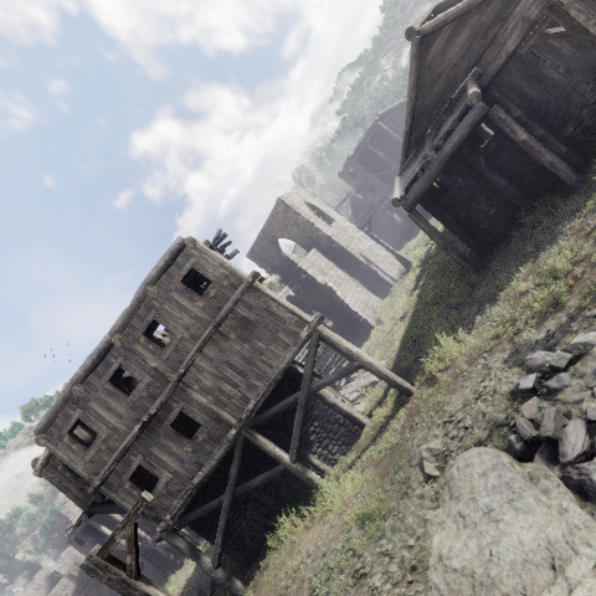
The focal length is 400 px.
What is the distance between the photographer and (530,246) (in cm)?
1353

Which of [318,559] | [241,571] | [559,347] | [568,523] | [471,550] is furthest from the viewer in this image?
[241,571]

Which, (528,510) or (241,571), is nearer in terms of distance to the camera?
(528,510)

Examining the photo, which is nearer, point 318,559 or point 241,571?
point 318,559

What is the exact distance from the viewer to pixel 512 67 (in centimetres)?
1477

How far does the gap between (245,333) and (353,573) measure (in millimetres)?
8547

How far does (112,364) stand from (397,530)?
11.2m

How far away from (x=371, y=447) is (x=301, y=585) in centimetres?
524

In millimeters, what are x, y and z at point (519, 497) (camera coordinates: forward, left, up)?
(6276, -3788, -3413)

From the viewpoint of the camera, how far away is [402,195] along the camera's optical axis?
16527mm

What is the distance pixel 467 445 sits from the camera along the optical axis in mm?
9044

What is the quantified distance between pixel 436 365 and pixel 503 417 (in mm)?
4522

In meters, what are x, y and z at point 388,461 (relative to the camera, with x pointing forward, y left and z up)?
(12.20, -2.91, -5.29)

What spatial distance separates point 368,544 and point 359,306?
2066 cm

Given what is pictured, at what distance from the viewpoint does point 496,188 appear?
16510 mm

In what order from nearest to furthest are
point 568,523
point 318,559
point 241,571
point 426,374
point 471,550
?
1. point 568,523
2. point 471,550
3. point 318,559
4. point 426,374
5. point 241,571

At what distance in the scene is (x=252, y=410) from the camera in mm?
14233

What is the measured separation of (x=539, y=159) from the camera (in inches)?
539

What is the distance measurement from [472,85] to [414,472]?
43.3 feet

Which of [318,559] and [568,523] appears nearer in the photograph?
[568,523]

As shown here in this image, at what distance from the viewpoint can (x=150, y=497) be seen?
22.0ft

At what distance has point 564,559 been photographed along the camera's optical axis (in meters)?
4.86

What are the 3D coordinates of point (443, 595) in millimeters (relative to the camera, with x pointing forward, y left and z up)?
(6306, -2540, -5189)
